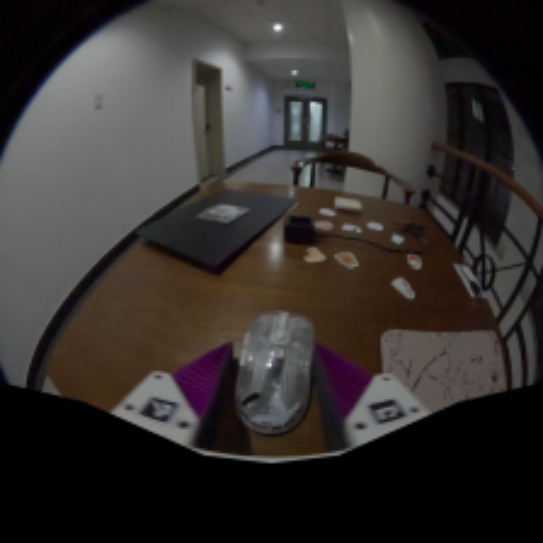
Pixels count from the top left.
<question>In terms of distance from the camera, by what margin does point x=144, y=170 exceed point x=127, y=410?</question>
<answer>162.2 cm.</answer>
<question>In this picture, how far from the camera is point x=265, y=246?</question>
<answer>35.7 cm.</answer>
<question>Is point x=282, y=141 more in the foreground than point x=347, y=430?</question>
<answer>No.</answer>
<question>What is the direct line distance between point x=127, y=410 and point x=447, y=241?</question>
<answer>64.1 cm.</answer>
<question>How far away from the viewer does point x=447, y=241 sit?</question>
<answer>40.2 cm.</answer>
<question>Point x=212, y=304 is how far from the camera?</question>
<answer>25.4 cm.</answer>
